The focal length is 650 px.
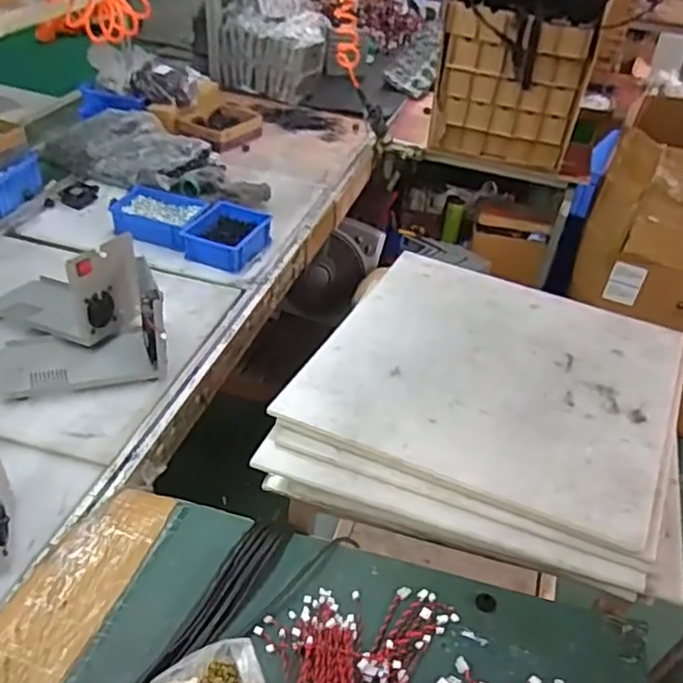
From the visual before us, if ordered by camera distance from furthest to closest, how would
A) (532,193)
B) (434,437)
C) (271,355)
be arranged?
(532,193) → (271,355) → (434,437)

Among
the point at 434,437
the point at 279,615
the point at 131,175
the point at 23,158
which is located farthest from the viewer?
the point at 131,175

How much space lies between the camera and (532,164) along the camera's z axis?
223.8cm

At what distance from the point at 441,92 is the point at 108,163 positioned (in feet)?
3.401

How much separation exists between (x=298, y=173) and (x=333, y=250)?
430 millimetres

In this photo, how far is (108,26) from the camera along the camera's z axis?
1760 mm

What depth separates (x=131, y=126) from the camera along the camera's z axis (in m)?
2.041

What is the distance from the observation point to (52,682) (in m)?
0.740

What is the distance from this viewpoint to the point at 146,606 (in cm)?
83.8

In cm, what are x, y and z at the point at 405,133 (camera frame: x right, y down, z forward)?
(24.6, -74.3, 266.4)

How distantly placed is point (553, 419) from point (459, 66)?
4.731ft

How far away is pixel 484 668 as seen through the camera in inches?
30.83

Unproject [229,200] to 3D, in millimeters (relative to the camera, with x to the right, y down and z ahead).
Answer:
(-286, -340, 1799)

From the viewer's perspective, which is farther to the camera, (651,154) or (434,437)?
(651,154)

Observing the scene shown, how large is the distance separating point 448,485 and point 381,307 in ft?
1.339

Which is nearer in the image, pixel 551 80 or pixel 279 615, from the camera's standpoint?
pixel 279 615

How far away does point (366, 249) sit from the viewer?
2360 millimetres

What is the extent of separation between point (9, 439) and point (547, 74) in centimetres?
181.9

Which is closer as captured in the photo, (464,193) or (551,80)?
(551,80)

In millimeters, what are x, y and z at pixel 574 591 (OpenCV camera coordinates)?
(628, 669, 1616)

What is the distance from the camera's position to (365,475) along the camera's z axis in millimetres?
961

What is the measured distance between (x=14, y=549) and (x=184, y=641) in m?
0.284

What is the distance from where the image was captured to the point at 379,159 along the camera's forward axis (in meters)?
2.285
